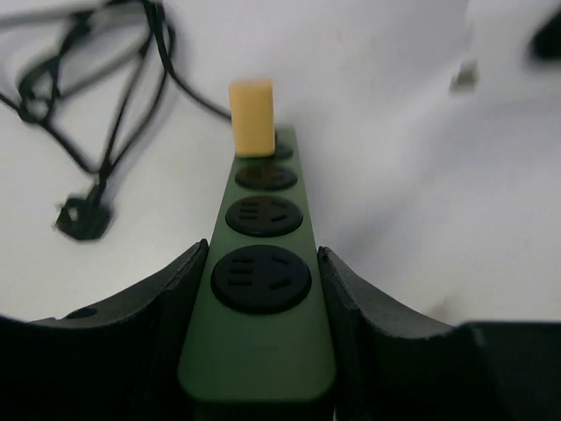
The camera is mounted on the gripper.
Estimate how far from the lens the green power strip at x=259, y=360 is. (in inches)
The depth is 3.2 in.

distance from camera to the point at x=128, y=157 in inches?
I'd say 13.2 in.

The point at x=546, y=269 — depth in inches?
Roughly 13.3 in from the viewpoint.

